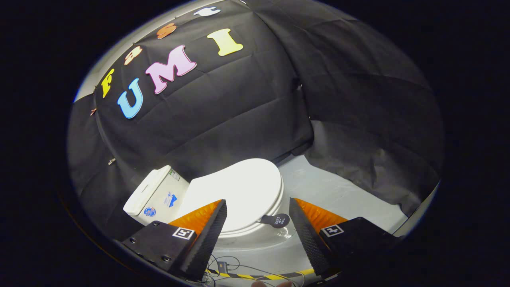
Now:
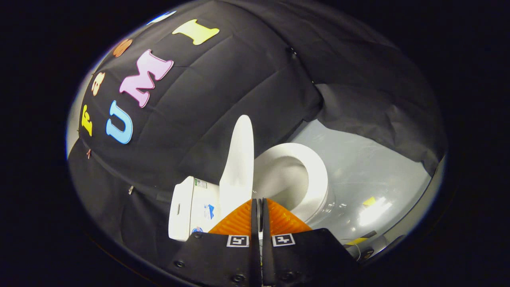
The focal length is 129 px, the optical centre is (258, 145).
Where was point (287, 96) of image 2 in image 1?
[280, 125]
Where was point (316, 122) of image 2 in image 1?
[302, 157]
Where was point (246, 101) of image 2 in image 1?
[242, 118]
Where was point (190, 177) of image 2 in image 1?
[168, 166]
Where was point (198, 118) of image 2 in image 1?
[196, 121]
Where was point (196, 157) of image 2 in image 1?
[180, 155]
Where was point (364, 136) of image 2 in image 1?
[343, 176]
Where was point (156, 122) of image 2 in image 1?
[161, 111]
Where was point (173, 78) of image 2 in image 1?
[190, 78]
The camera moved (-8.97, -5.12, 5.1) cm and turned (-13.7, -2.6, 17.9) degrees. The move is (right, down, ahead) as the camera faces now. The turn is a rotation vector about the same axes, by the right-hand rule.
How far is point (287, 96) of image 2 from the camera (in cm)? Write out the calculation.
Match in image 1: (280, 125)
Lens distortion: too large to triangulate
Depth by eye ≈ 84.0 cm
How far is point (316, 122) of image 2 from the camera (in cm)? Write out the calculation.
Match in image 1: (302, 157)
Lens distortion: too large to triangulate
Depth by eye ≈ 105.4 cm
